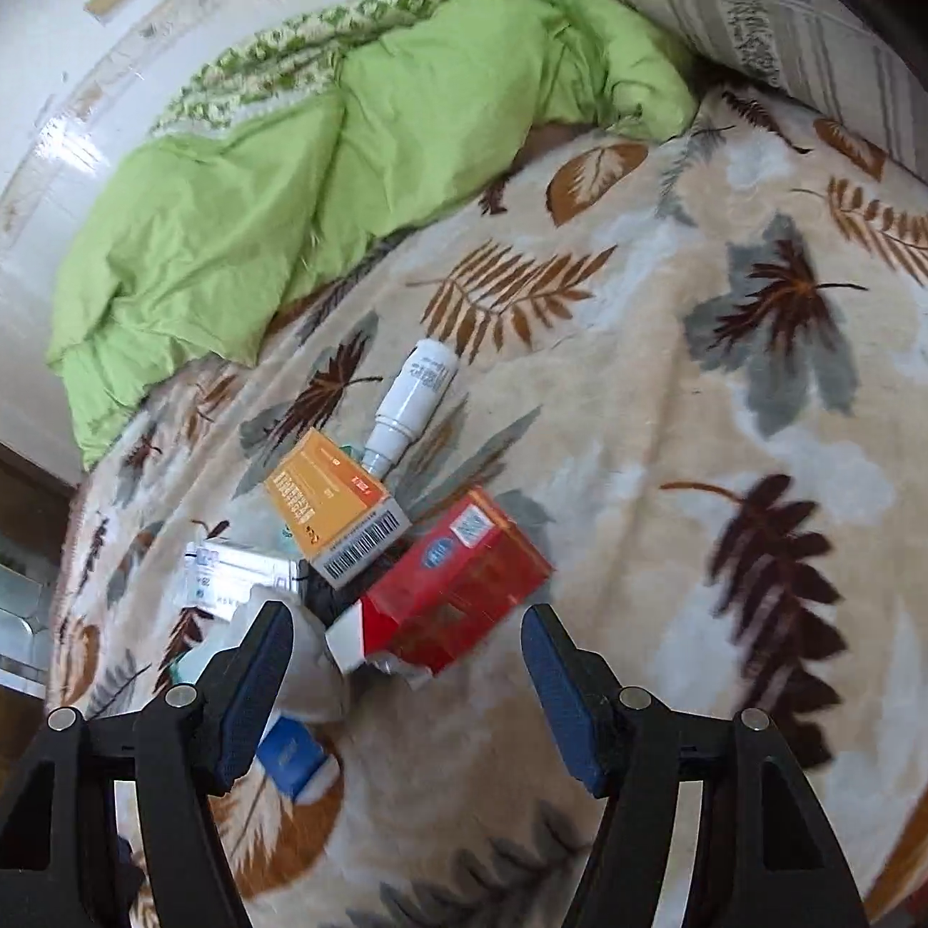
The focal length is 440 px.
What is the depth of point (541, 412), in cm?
22.6
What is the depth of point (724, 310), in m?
0.182
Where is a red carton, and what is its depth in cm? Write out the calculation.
Pixel: (457, 579)
Endpoints: (372, 658), (516, 527)
Span in pixels = √((516 − 372)² + (658 − 527)²) = 195 px
Actual span ≈ 7.2 cm
Distance from the camera = focal length × actual span ÷ span in pixels = 440 × 7.2 ÷ 195 = 16.2 cm
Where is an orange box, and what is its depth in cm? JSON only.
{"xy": [336, 511], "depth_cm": 19.2}
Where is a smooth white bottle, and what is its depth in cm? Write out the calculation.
Pixel: (415, 400)
Endpoints: (384, 395), (428, 419)
Span in pixels = √((428 − 384)² + (419 − 395)²) = 50 px
Actual span ≈ 2.9 cm
Distance from the camera = focal length × actual span ÷ span in pixels = 440 × 2.9 ÷ 50 = 25.5 cm
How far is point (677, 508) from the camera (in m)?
0.162
